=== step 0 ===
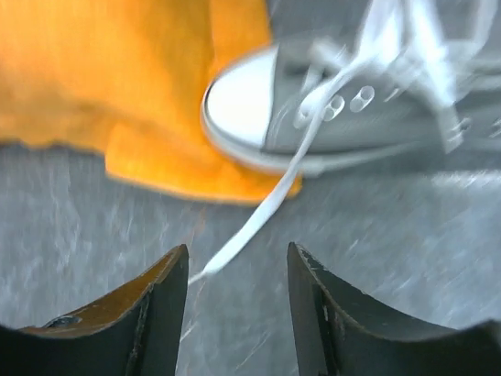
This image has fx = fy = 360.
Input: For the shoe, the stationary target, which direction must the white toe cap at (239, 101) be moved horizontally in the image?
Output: right
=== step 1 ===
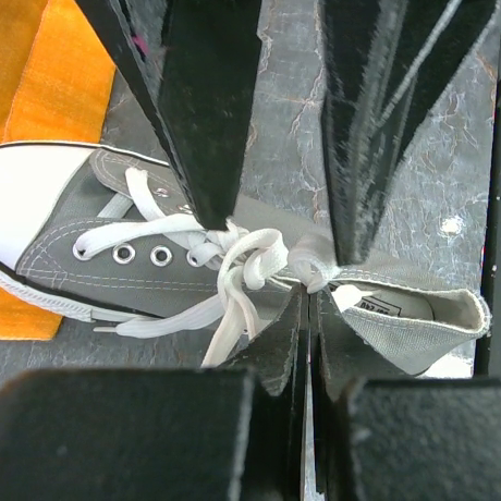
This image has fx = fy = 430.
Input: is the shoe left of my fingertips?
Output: Yes.
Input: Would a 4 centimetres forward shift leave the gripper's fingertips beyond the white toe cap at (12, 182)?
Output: No.
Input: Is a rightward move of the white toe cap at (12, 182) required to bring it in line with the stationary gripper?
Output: Yes.
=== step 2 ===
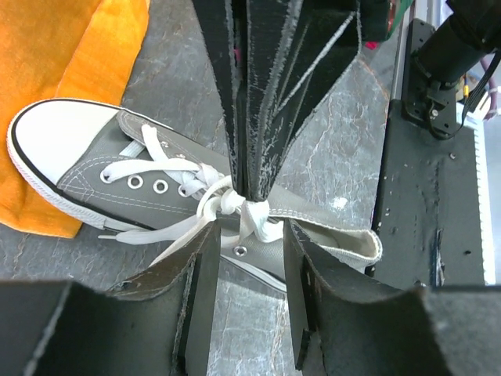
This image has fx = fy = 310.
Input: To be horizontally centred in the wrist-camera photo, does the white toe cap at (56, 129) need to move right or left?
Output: right
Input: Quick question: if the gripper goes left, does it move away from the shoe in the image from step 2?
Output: No.
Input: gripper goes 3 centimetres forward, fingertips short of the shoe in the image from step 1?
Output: Yes.
